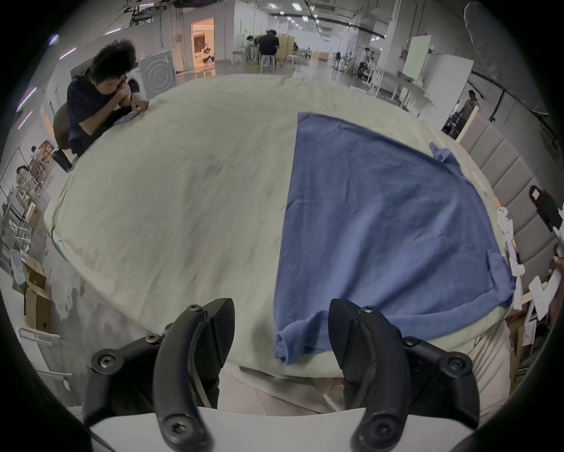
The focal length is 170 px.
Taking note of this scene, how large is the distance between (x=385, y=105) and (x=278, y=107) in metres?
0.68

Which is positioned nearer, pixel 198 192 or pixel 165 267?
pixel 165 267

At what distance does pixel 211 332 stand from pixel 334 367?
0.12 metres

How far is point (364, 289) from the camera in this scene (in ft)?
0.51

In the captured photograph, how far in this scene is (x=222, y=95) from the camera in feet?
1.40

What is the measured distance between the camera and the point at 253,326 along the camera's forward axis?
13.2 centimetres

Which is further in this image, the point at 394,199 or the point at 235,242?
the point at 394,199

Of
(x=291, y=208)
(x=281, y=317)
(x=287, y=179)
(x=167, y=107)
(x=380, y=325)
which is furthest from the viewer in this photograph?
(x=167, y=107)

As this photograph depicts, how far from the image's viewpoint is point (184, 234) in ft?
0.56

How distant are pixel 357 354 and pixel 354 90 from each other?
1.09 m

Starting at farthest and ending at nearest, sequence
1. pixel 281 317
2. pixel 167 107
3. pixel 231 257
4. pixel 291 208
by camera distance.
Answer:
pixel 167 107 > pixel 291 208 > pixel 231 257 > pixel 281 317

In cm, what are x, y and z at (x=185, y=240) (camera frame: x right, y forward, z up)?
(-10.8, 16.6, -1.5)

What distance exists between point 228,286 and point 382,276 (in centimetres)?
16.3

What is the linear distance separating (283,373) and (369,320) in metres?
0.10

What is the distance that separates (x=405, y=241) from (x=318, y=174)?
0.16 metres

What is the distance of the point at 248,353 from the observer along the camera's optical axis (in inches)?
4.72

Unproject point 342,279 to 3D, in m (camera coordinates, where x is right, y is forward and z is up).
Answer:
(0.061, 0.157, -0.053)

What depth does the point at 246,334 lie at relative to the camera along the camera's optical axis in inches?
5.04

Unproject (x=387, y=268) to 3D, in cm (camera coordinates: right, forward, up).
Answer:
(12.2, 16.6, -4.8)

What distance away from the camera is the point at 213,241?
0.555 feet

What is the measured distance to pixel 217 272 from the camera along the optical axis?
0.15 metres

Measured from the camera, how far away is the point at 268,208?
198 mm

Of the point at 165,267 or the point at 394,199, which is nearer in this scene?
the point at 165,267
